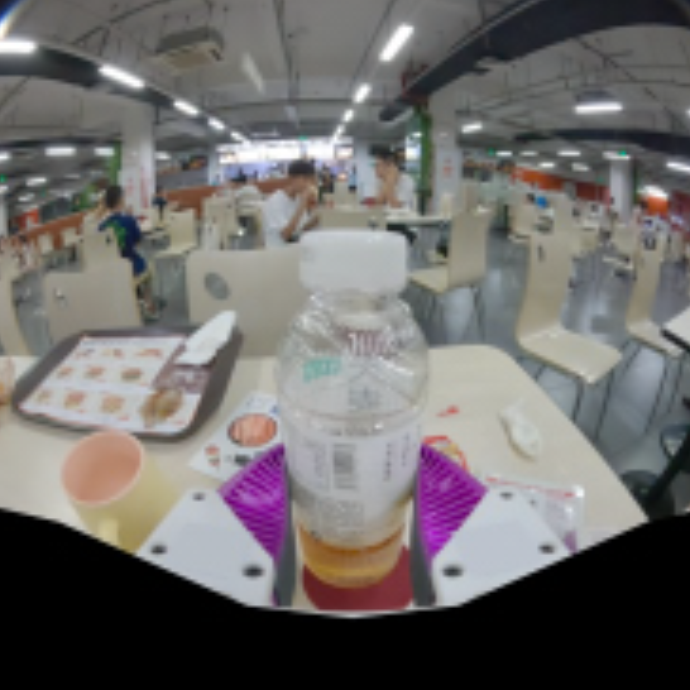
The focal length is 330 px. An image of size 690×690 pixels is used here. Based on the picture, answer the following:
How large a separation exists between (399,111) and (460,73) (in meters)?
2.61

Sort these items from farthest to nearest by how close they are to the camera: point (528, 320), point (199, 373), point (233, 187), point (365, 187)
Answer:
point (365, 187) → point (233, 187) → point (528, 320) → point (199, 373)

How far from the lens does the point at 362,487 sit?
0.11 metres

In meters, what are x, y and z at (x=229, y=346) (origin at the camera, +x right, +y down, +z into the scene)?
(-0.171, 0.005, 0.472)

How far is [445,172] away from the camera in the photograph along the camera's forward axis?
240.28 inches

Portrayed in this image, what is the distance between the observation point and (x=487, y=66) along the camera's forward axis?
3287 mm

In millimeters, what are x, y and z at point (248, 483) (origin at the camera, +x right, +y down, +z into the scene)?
(-35, 51, 110)

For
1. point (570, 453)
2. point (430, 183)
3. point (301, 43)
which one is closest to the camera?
point (570, 453)

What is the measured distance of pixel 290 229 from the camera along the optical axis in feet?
7.07

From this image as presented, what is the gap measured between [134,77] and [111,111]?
10.203ft

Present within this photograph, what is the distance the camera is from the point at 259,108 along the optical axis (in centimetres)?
613.8

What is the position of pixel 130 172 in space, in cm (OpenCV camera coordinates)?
(-476.0, -363.6, 535.0)

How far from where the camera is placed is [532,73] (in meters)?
3.52

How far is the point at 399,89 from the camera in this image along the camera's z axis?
564.0cm

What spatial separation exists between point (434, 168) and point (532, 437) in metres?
7.05

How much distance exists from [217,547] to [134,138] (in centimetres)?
809.4

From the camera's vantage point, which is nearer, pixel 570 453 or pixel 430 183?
pixel 570 453

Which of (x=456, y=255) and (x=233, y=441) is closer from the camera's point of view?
(x=233, y=441)

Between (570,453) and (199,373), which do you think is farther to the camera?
(199,373)

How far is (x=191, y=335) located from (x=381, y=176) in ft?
7.87

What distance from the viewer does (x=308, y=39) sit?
11.460 feet

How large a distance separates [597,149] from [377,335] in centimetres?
890.7

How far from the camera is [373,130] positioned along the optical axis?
6.78 meters
